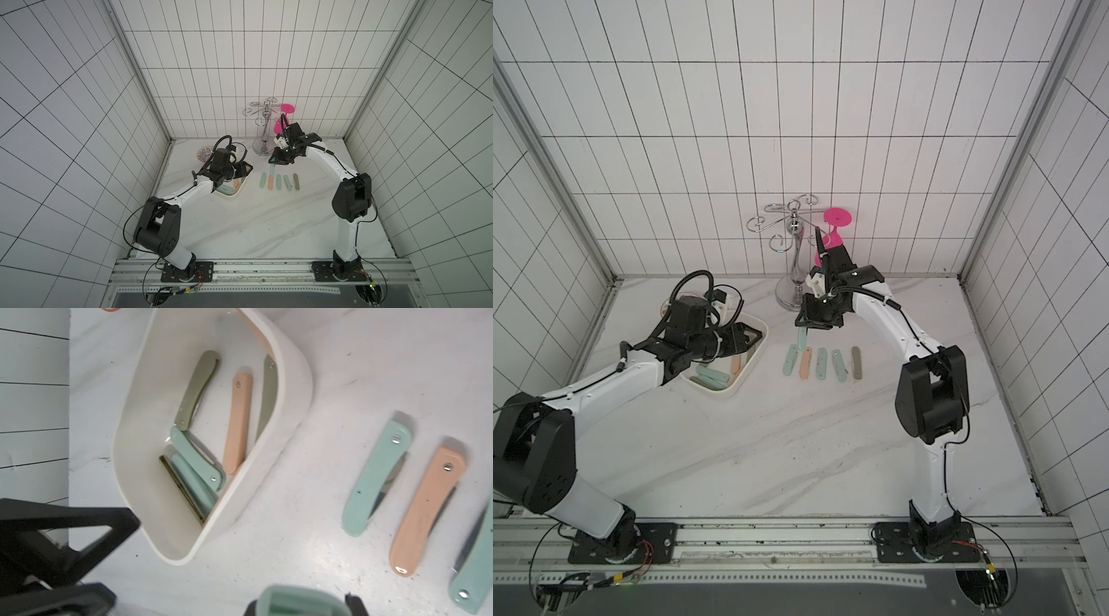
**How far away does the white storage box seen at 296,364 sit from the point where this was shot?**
about 8.7 in

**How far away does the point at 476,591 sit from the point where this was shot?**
about 7.3 in

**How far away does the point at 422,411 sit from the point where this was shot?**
about 7.9 in

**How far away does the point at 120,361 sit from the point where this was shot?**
about 18.3 in

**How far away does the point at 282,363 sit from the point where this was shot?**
about 8.0 in

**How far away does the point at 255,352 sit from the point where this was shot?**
about 11.6 in

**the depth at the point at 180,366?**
about 13.2 in

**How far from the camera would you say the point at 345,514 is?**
about 9.7 in

